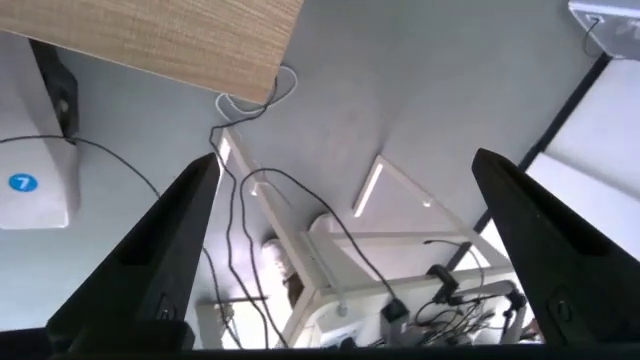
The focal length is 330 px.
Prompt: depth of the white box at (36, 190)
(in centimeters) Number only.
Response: 83

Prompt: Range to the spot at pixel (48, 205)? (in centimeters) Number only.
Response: 86

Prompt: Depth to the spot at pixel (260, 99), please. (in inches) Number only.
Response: 13

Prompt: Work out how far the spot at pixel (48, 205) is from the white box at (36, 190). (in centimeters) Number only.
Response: 5

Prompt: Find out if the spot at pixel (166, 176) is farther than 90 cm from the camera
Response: Yes

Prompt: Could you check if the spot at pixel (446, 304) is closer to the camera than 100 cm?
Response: Yes

